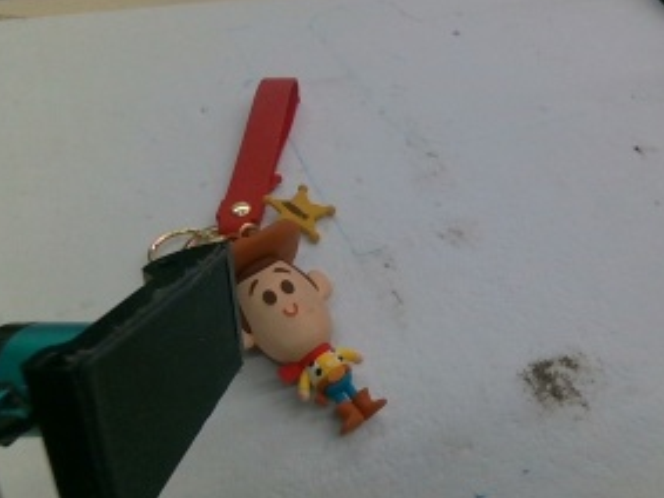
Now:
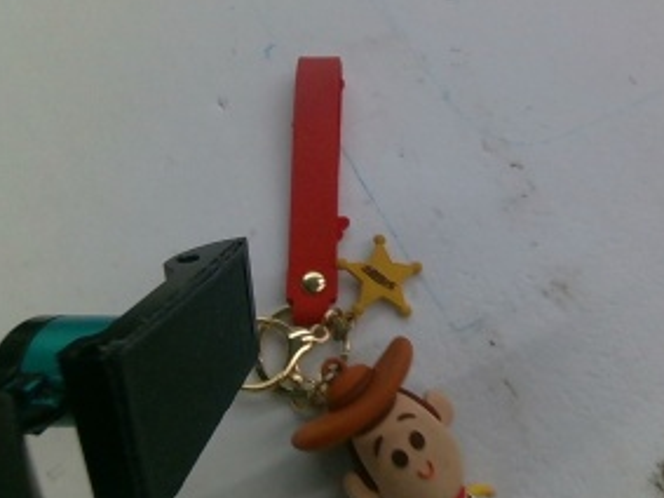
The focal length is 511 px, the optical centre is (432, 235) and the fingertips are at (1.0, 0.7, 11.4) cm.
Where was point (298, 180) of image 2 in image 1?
[245, 147]
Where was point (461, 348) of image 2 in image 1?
[358, 267]
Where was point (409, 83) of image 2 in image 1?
[353, 104]
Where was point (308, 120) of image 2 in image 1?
[261, 114]
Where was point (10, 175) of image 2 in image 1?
[33, 142]
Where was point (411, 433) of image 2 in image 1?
[283, 281]
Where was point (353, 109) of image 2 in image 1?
[303, 116]
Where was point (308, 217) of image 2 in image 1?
[248, 171]
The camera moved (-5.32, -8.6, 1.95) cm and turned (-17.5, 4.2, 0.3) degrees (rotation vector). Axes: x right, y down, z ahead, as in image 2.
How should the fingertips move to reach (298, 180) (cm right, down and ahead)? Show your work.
In image 1: (245, 147)
Lens distortion: small
Corrected for the turn = (245, 147) rotated by (17.5, -4.2, -0.3) degrees = (176, -33)
Parallax in y = -33 - 180 = -213 px
Pixels from centre = -33 - 235 = -268 px
Depth = (focal length × move down - pixels from centre × move ahead) / parallax = (511 × (-8.6) - (-268) × 1.95) / (-213) = (-4394.6 - (-522.6)) / (-213) = -3872 / (-213) = 18.2 cm
Right of the camera = (x - centre x) × depth / focal length = (298 - 432) × 18.2 / 511 = -4.8 cm
Down from the camera = (y - centre y) × depth / focal length = (180 - 235) × 18.2 / 511 = -2.0 cm
Offset = (right, down, depth) - fingertips = (-4.8, -2.0, 18.2) - (1.0, 0.7, 11.4) = (-5.8, -2.7, 6.8) cm
Is that point where the fingertips would close? no
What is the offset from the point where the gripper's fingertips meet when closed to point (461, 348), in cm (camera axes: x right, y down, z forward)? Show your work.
In image 1: (358, 267)
Lens distortion: small
Corrected for the turn = (358, 267) rotated by (17.5, -4.2, -0.3) degrees = (316, 108)
Parallax in y = 108 - 348 = -240 px
Pixels from centre = 108 - 235 = -127 px
Depth = (focal length × move down - pixels from centre × move ahead) / parallax = (511 × (-8.6) - (-127) × 1.95) / (-240) = (-4394.6 - (-247.65)) / (-240) = -4146.95 / (-240) = 17.3 cm
Right of the camera = (x - centre x) × depth / focal length = (461 - 432) × 17.3 / 511 = 1.0 cm
Down from the camera = (y - centre y) × depth / focal length = (348 - 235) × 17.3 / 511 = 3.8 cm
Offset = (right, down, depth) - fingertips = (1.0, 3.8, 17.3) - (1.0, 0.7, 11.4) = (0.0, 3.1, 5.9) cm
Is that point where the fingertips would close? no
